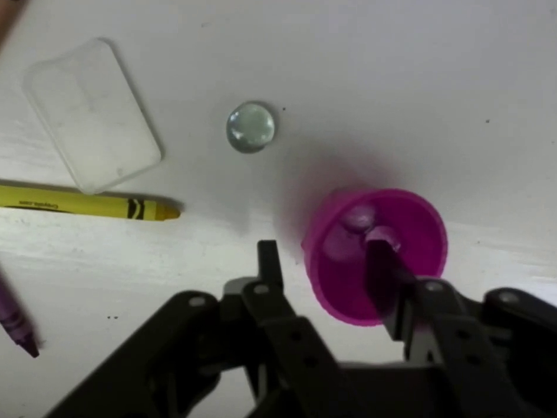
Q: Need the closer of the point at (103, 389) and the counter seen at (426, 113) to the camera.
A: The point at (103, 389)
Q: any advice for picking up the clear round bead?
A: grip it gently from both sides, since it's smooth and could slip away.
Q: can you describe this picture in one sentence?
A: a black robot gripper is over a white surface with a pink cup holding a couple of round things, a clear glass bead, a translucent rectangular piece, and yellow and purple crayons.
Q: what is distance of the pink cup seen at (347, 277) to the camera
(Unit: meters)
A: About 0.208 metres
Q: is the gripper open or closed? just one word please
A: open
